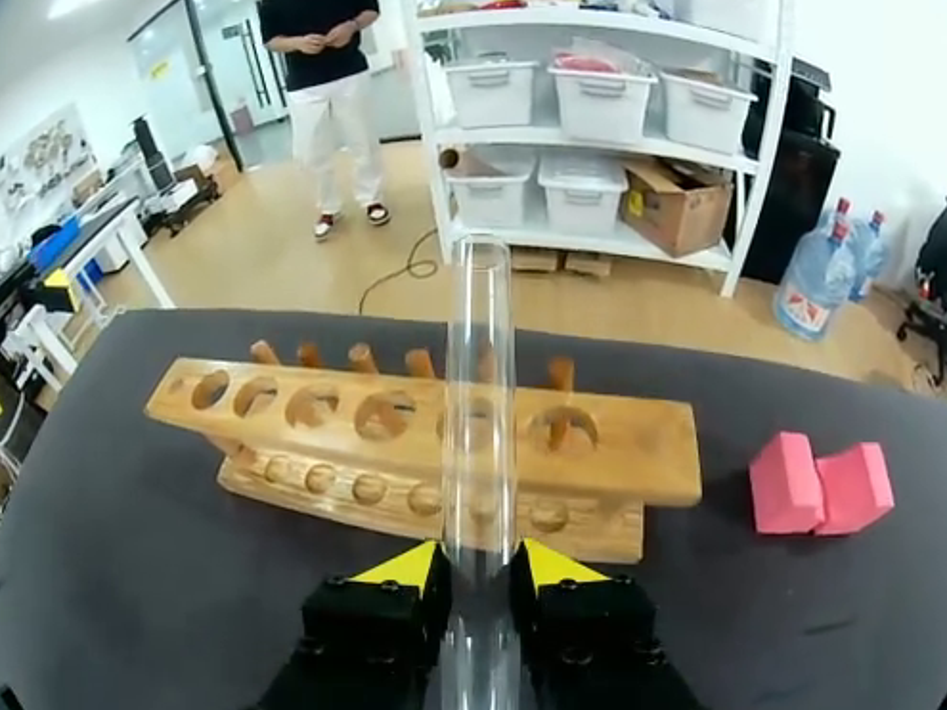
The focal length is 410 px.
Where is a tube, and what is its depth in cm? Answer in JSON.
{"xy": [481, 655], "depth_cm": 8.9}
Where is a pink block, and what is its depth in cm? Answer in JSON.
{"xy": [787, 488], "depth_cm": 15.5}
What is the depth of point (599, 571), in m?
0.176
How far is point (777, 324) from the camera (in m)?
1.296
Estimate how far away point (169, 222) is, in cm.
225.3
